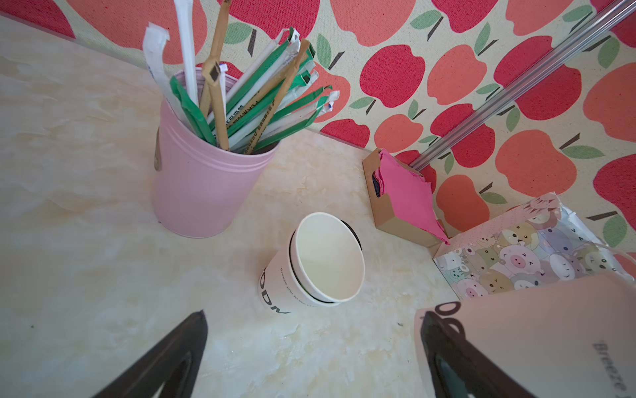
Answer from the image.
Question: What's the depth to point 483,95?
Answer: 67.5 centimeters

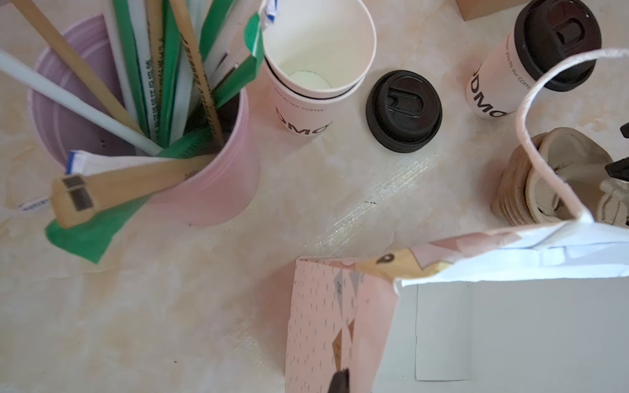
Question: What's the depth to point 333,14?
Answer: 25.9 centimeters

